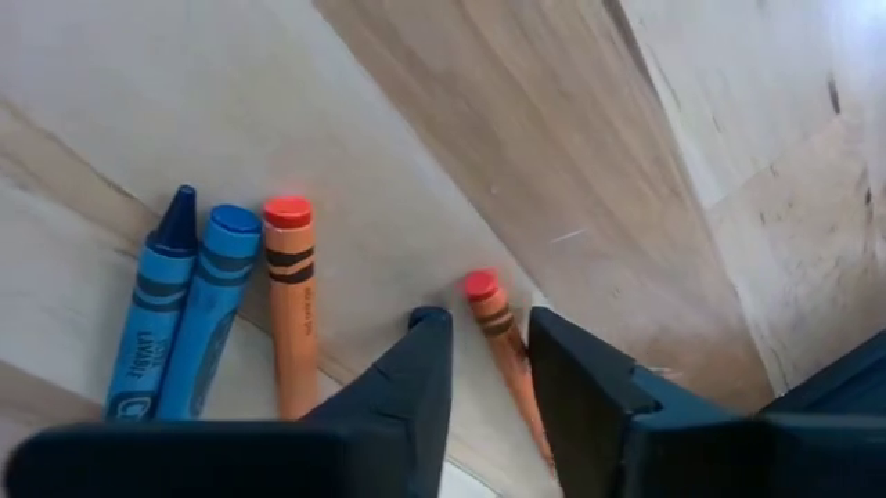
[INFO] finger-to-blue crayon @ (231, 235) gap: 6.2 cm
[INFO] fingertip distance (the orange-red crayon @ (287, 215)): 5.6 cm
